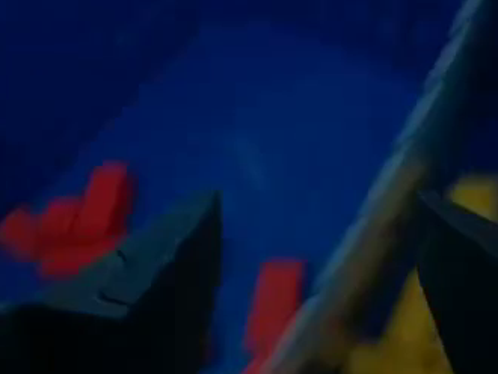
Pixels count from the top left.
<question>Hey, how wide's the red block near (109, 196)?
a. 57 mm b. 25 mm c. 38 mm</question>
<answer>c</answer>
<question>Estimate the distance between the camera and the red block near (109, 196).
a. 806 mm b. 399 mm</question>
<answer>b</answer>
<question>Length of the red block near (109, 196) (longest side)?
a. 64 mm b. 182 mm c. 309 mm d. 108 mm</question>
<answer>a</answer>
